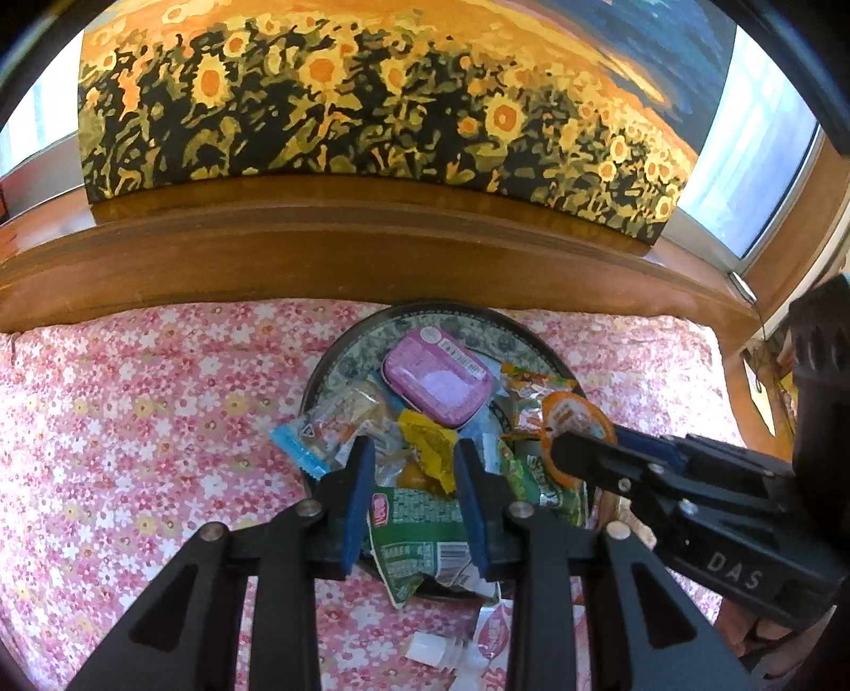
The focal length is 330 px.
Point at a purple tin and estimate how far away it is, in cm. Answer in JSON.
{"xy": [435, 378], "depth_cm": 17.6}
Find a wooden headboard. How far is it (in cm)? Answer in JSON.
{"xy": [372, 245], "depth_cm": 16.7}
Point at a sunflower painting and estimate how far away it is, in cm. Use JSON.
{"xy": [372, 96], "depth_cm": 13.3}
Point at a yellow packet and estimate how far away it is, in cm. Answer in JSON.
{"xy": [430, 447], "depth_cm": 14.0}
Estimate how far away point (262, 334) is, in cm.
16.8
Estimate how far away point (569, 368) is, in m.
0.22
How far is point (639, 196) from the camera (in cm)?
20.8
